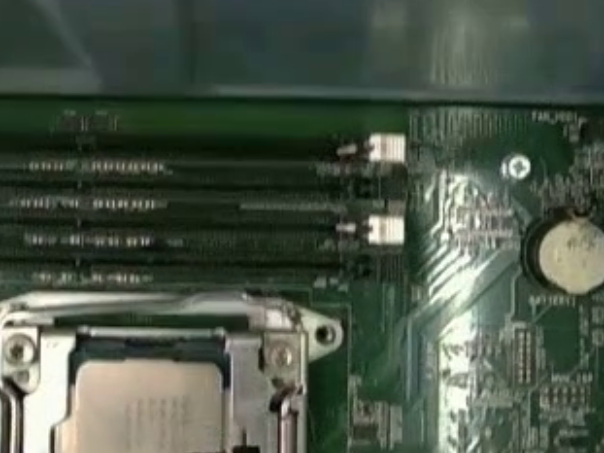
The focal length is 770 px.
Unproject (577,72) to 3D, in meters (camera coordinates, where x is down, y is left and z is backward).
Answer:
(-0.034, -0.059, -0.177)

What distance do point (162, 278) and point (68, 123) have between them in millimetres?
49

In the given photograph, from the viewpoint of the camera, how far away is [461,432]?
0.22m

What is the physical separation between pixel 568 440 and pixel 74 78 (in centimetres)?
16.4

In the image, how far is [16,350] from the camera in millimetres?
197

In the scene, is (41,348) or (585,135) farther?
(585,135)

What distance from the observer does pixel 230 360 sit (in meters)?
0.20

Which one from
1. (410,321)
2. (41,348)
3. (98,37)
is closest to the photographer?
(98,37)

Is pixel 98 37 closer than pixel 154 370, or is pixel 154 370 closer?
pixel 98 37

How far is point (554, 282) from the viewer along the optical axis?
218 mm

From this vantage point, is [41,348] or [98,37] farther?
[41,348]

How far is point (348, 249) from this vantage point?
0.21 m

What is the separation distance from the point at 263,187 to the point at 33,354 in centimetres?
7.5

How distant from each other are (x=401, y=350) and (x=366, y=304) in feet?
0.05

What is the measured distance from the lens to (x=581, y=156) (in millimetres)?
226

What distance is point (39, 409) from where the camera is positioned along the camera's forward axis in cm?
19.7

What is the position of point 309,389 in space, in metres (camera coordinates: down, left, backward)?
(0.044, -0.001, -0.214)

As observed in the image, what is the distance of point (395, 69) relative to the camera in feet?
0.57

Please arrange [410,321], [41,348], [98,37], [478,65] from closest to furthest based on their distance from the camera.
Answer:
1. [98,37]
2. [478,65]
3. [41,348]
4. [410,321]

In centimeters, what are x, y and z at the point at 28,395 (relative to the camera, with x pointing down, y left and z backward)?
(4.5, 7.2, -19.7)

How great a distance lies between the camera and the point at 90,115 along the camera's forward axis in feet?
0.67

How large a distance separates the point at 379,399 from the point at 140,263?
0.07 metres
